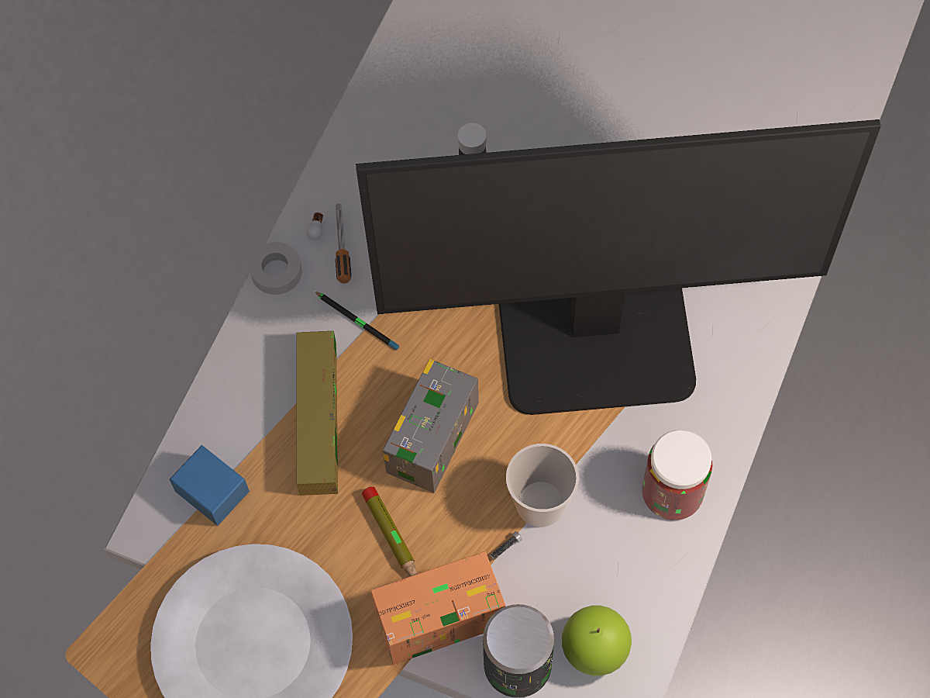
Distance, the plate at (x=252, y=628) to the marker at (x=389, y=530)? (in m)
0.19
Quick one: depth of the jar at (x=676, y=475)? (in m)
1.88
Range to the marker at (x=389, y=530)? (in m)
1.96
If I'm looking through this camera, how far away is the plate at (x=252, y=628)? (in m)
1.93
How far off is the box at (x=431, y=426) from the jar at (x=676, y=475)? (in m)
0.28
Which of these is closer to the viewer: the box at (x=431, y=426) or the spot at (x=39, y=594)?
box at (x=431, y=426)
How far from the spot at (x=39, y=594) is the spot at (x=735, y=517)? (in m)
1.07
